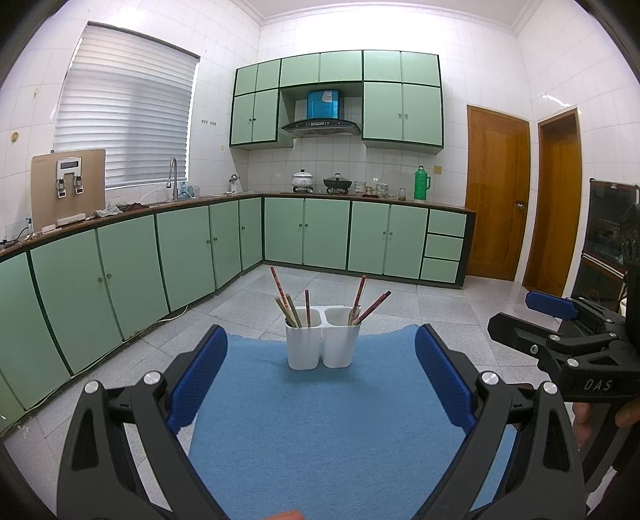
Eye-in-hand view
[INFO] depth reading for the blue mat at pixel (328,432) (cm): 34
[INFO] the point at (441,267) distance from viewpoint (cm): 218
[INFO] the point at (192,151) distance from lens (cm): 203
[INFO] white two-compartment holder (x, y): (322,343)
